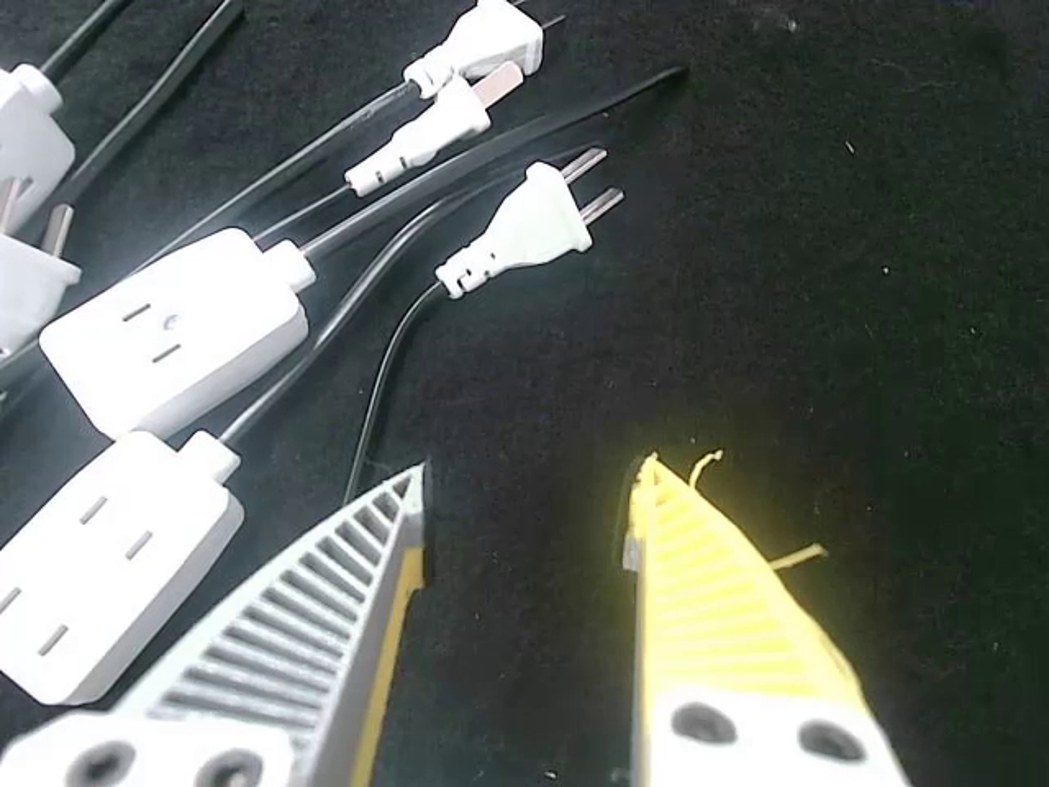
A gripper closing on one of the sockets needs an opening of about 1.3 inches.
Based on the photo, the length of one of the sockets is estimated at 2.1 inches.
